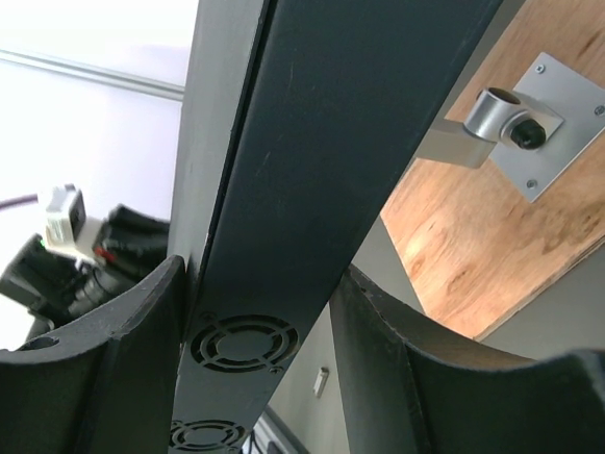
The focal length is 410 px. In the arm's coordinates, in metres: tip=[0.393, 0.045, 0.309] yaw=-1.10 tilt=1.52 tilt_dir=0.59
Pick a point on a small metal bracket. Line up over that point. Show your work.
Small metal bracket: at (550, 83)
Where the gripper would land: (261, 262)
Gap right in the picture ≈ -0.002 m
Gap up in the picture ≈ 0.217 m
Picture right, in the arm's axes = (cos(yaw), sin(yaw)) = (cos(-1.10), sin(-1.10)) = (0.454, -0.891)
Picture up, in the arm's axes = (-sin(yaw), cos(yaw)) = (0.891, 0.454)
Move = gap right · picture right + gap up · picture up = -0.002 · (0.454, -0.891) + 0.217 · (0.891, 0.454) = (0.192, 0.100) m
Target = tip + move = (0.393, 0.045) + (0.192, 0.100) = (0.585, 0.145) m
Distance to move = √(0.192² + 0.100²) = 0.216 m
Lined up to begin with (within 0.02 m)? 0.216 ≥ 0.02, so no
